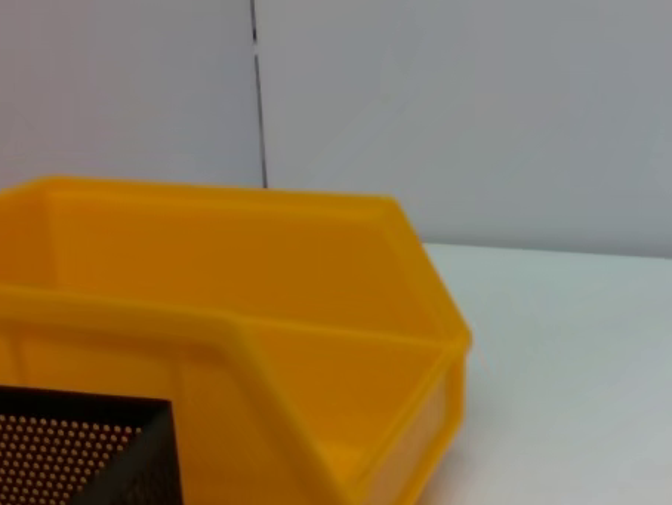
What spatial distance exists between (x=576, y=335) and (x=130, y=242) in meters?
0.269

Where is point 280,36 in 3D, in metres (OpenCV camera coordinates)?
(-0.044, -0.172, 0.722)

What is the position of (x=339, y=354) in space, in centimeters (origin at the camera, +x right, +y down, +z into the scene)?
(0.2, 4.6, 40.2)

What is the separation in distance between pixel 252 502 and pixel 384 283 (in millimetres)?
127

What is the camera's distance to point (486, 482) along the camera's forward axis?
394mm

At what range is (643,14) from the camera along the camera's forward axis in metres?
0.631

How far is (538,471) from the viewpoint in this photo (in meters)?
0.399

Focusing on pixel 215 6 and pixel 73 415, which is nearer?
pixel 73 415

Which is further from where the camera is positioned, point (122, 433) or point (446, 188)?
point (446, 188)

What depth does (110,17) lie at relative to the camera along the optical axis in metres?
0.562

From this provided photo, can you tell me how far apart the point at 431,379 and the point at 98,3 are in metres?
0.333

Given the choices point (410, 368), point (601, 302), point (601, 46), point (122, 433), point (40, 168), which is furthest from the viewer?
point (601, 46)

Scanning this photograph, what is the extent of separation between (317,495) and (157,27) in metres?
0.417

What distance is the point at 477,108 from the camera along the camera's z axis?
27.12 inches

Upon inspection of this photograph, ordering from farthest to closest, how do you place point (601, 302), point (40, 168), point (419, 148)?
point (419, 148) > point (601, 302) > point (40, 168)

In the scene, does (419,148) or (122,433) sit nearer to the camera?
(122,433)

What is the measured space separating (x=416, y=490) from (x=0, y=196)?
231 mm

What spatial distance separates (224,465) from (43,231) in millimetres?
199

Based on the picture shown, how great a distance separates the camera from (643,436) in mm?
424

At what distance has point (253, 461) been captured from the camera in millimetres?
284

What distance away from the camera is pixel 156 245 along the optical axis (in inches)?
16.77

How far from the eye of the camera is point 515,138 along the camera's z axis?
68.7 cm

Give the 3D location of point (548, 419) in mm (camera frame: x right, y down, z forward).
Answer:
(105, 83, 444)
